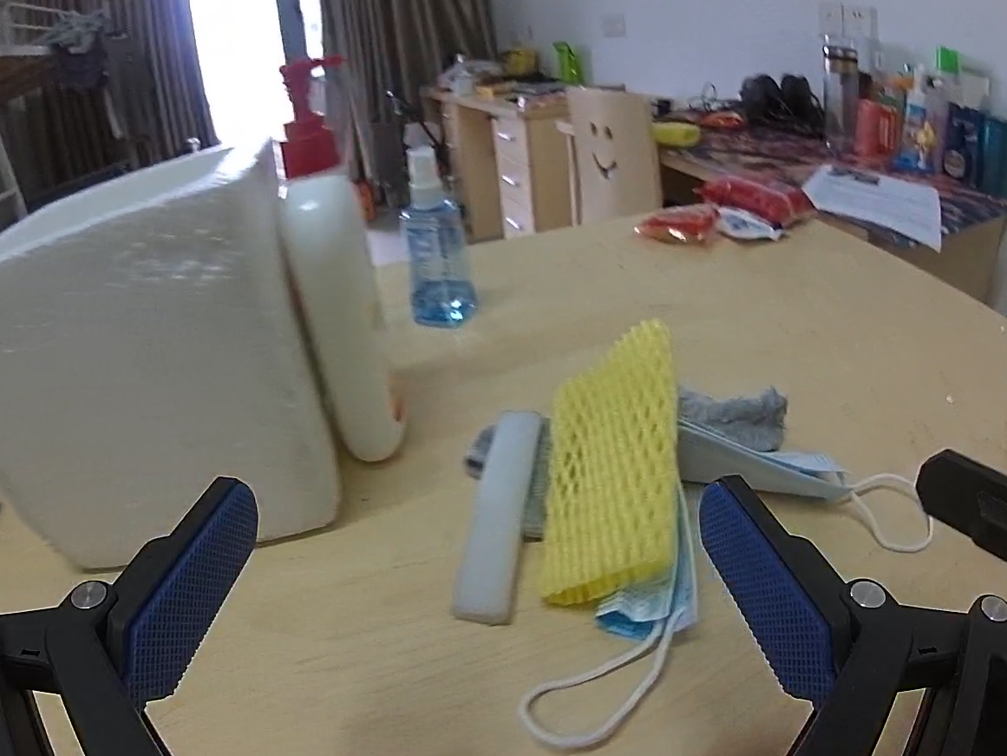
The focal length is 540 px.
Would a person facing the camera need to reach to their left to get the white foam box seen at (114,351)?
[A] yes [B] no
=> B
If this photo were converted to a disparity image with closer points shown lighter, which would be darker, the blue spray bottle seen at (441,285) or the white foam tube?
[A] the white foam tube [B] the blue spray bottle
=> B
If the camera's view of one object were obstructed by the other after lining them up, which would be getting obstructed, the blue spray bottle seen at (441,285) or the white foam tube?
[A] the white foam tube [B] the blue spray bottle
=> B
